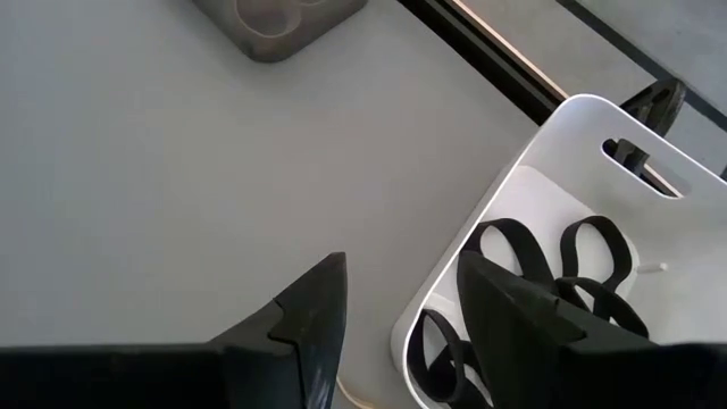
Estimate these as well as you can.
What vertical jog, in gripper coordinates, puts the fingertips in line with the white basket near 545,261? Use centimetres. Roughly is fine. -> 6 down
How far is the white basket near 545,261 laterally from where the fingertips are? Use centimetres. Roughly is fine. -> 10 to the right
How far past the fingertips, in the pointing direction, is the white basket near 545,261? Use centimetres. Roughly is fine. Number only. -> 11
